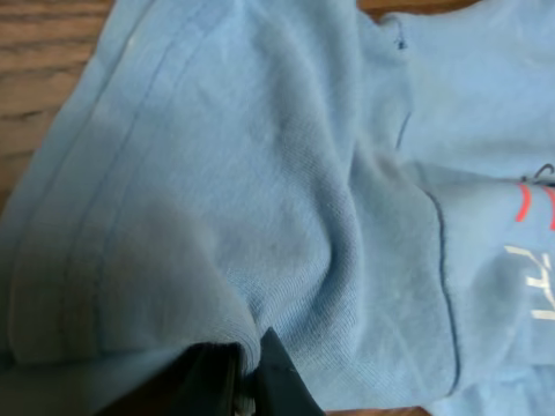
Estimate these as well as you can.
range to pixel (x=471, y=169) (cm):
15.8
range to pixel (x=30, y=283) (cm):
7.6
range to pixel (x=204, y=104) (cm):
10.4
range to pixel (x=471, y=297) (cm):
13.9
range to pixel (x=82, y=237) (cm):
8.3
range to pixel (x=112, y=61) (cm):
9.2
